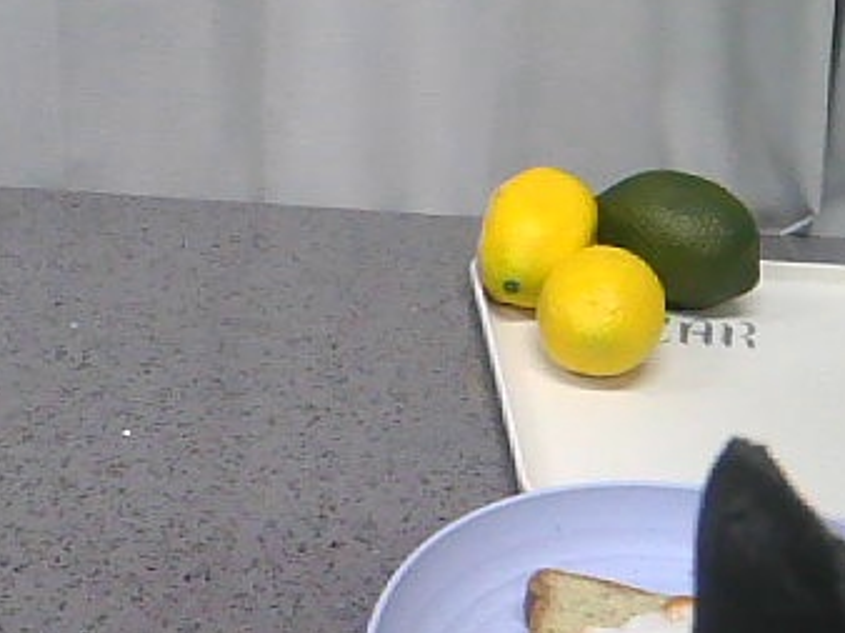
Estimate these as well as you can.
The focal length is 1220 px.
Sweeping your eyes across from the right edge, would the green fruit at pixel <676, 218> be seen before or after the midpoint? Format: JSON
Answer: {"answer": "before"}
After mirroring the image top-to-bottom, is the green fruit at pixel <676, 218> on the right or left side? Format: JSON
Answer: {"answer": "right"}
